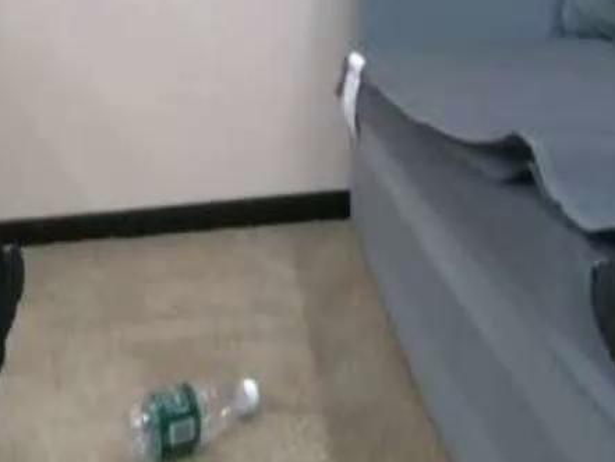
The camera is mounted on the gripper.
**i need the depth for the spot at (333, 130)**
I'd say 149.0cm.

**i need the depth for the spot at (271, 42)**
I'd say 143.1cm.

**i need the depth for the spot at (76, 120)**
I'd say 141.0cm.

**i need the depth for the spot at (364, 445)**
I'd say 85.8cm.

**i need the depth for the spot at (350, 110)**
I'd say 112.4cm.

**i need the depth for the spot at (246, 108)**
I'd say 145.5cm.

